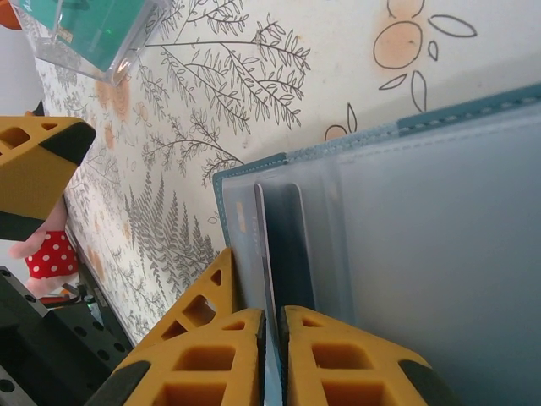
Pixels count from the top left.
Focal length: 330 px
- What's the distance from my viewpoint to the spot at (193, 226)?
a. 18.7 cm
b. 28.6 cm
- a. 18.7 cm
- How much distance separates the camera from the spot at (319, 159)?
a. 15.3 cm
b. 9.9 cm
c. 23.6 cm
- b. 9.9 cm
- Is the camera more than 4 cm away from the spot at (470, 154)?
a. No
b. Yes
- b. Yes
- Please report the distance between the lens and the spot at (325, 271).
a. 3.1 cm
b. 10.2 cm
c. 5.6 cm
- b. 10.2 cm
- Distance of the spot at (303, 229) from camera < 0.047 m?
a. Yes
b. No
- b. No
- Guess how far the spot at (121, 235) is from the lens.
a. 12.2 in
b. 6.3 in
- a. 12.2 in
